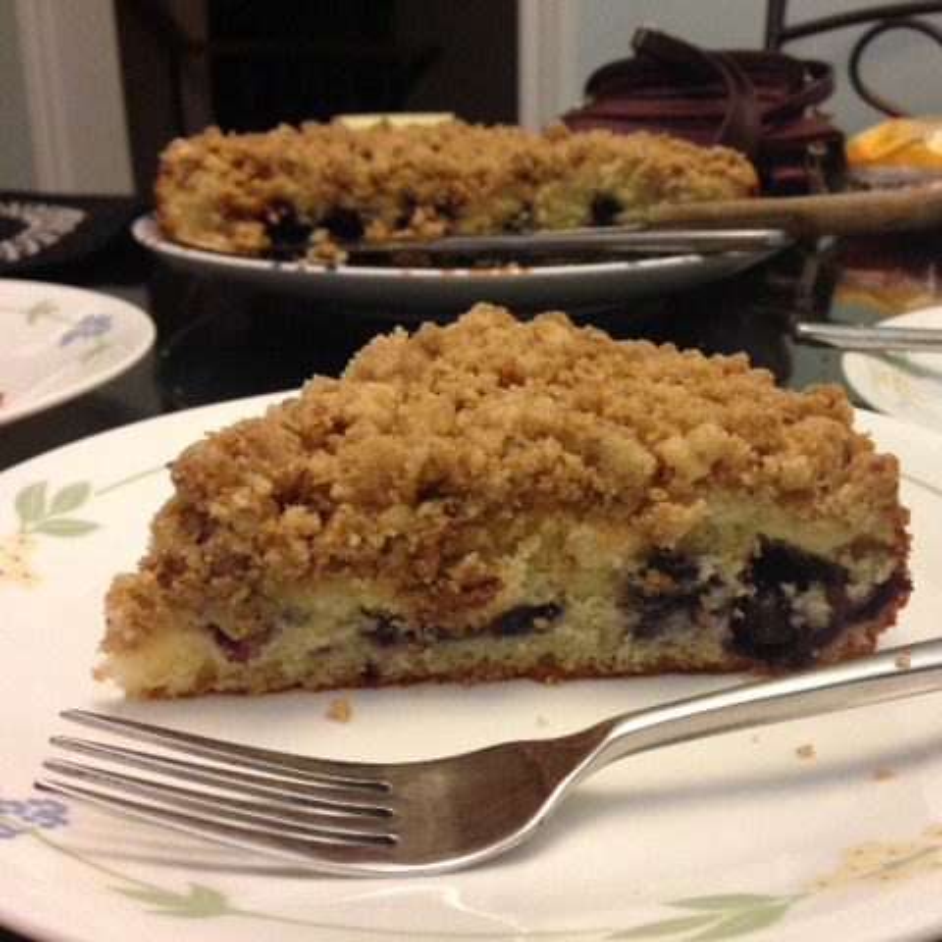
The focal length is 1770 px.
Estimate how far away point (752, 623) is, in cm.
55.9
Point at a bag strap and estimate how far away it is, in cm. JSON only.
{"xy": [713, 69], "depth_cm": 111.5}
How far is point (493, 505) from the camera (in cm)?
54.2
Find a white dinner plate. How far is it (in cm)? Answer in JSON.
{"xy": [456, 281], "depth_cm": 74.9}
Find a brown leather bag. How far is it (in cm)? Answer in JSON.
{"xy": [723, 106], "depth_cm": 110.1}
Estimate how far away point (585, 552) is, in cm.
55.1
